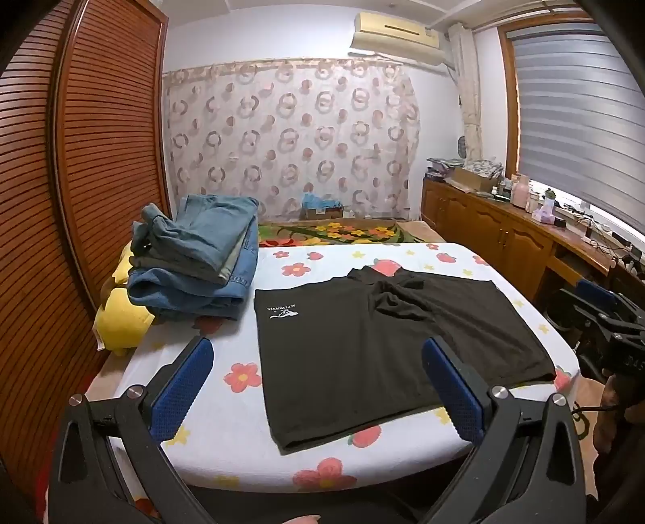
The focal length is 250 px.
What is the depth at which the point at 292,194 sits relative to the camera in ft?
6.918

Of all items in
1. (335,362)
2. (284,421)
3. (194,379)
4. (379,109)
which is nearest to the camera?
(194,379)

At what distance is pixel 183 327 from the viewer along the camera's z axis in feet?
1.051

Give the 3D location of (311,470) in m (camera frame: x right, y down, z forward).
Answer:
(-0.004, 0.168, 0.163)

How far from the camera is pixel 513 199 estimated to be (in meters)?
1.326

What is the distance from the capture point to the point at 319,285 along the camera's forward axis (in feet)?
1.345

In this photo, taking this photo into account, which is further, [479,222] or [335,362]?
[479,222]

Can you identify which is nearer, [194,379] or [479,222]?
[194,379]

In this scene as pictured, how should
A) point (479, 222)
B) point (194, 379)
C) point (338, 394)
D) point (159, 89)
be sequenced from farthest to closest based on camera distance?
point (479, 222) > point (159, 89) > point (338, 394) > point (194, 379)

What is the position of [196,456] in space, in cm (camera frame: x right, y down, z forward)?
(-10.9, 16.8, 16.2)

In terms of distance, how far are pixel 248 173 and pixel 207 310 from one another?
6.386ft

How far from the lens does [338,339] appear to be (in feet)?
0.988

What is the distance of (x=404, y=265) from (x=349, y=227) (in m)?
1.034

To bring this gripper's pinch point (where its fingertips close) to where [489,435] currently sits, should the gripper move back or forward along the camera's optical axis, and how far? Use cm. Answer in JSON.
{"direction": "back", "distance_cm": 8.6}

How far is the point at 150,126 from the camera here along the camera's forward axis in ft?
2.778

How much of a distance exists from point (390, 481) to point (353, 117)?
88.55 inches

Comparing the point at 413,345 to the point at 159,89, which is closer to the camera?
the point at 413,345

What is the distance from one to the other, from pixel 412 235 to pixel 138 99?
5.324 ft

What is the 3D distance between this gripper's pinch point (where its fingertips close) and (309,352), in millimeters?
167

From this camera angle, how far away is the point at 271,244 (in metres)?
1.247

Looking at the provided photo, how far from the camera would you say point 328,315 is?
0.341m

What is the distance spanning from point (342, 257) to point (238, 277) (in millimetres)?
249

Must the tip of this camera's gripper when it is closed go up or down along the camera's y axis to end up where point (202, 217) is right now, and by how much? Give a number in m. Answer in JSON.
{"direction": "up", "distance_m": 0.119}

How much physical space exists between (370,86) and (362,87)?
79mm

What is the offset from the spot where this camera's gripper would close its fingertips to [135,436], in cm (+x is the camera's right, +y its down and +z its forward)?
(-4.8, 1.0, -8.8)

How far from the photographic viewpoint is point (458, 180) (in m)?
1.703

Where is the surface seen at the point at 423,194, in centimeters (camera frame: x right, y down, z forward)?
(103.3, -74.7, 216.1)
